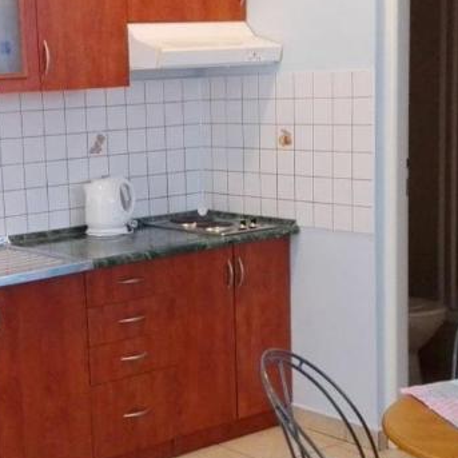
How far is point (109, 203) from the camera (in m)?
4.375
